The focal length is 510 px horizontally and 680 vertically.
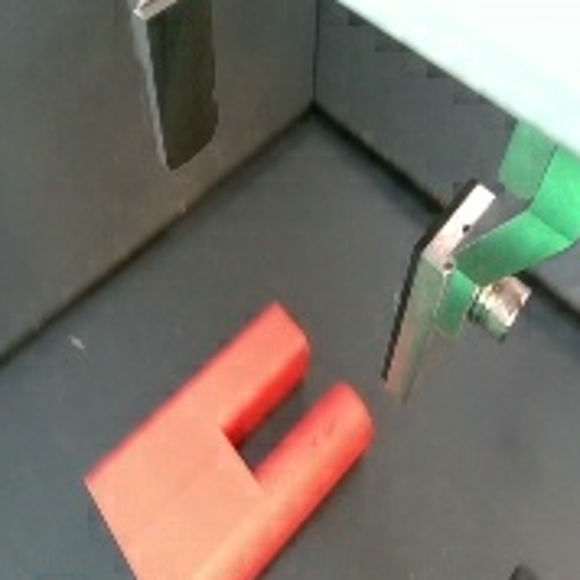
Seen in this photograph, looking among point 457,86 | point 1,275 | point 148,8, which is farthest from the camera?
point 457,86

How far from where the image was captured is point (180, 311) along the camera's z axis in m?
0.26

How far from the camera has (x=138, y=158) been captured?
0.880 feet

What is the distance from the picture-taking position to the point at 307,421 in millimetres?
207

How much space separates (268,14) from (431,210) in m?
0.13

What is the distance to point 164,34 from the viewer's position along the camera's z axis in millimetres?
138

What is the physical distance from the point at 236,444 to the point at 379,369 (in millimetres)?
76

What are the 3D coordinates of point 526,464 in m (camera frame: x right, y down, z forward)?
(0.104, 0.058, 0.225)

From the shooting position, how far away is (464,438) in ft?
0.76

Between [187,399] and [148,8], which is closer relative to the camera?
[148,8]

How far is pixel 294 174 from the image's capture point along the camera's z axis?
31.2 cm

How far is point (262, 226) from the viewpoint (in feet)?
0.95

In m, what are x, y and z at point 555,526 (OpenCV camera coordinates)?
(0.110, 0.074, 0.212)

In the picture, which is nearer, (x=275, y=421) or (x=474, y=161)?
(x=275, y=421)

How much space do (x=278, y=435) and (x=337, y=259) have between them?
87 millimetres

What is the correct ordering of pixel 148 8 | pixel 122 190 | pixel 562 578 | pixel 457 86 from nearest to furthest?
pixel 148 8
pixel 562 578
pixel 122 190
pixel 457 86

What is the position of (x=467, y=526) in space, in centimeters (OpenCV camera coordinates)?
(7.4, 7.4, 21.0)

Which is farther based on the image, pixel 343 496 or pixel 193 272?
pixel 193 272

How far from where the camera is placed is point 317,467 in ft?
0.64

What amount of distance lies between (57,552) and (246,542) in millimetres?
81

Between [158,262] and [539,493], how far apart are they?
0.20m

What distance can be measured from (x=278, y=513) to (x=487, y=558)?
8.8 centimetres

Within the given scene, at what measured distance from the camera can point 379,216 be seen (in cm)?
29.7
